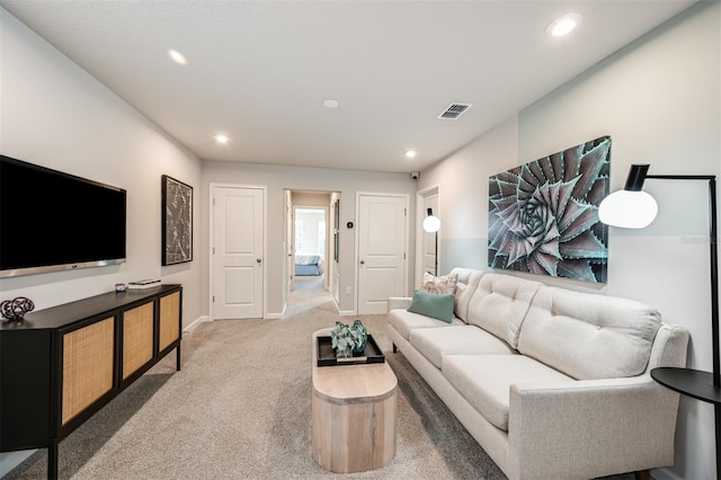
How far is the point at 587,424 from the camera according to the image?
4.44 ft

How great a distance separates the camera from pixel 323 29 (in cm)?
171

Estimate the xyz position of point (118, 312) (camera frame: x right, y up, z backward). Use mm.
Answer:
(-1558, -469, -1948)

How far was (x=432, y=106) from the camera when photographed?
2662 mm

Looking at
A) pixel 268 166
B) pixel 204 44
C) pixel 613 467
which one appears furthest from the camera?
pixel 268 166

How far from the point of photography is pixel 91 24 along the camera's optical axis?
1.70 metres

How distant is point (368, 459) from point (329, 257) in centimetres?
577

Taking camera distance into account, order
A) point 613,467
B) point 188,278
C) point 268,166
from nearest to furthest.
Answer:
point 613,467 → point 188,278 → point 268,166

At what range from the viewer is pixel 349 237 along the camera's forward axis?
5109 mm

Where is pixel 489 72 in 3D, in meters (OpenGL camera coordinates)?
(0.91, 1.18, -2.13)

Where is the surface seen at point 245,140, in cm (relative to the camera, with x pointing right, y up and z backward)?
(-138, 120, -362)

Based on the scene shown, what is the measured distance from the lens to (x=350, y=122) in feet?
9.96

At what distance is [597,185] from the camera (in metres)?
1.96

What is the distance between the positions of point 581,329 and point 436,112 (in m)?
2.07

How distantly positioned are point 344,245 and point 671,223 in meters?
4.02

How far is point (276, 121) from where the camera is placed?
3.03 metres

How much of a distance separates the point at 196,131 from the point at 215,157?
111cm

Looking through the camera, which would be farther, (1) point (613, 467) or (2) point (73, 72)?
(2) point (73, 72)

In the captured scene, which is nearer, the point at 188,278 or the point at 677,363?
the point at 677,363

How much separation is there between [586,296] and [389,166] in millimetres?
3451

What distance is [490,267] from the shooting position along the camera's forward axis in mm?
3123

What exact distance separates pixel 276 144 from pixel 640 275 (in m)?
3.64

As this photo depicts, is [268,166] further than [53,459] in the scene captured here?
Yes
